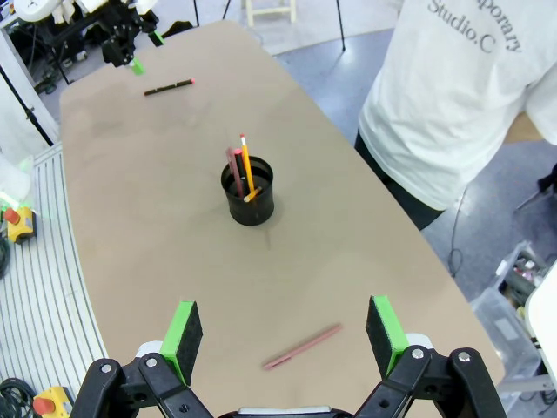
Please estimate how far the dark red pen seen at <302, 347> lies from the holder seen at <250, 198>. Measure in cm.
24.4 cm

Give the depth of the holder seen at <250, 198> relative to the camera. Measure in cm.
47.7 cm

Tell which is farther away: point <116, 394> or the dark red pen seen at <302, 347>.
The dark red pen seen at <302, 347>

Depth reading at point <54, 100> in cm?
208.2 cm

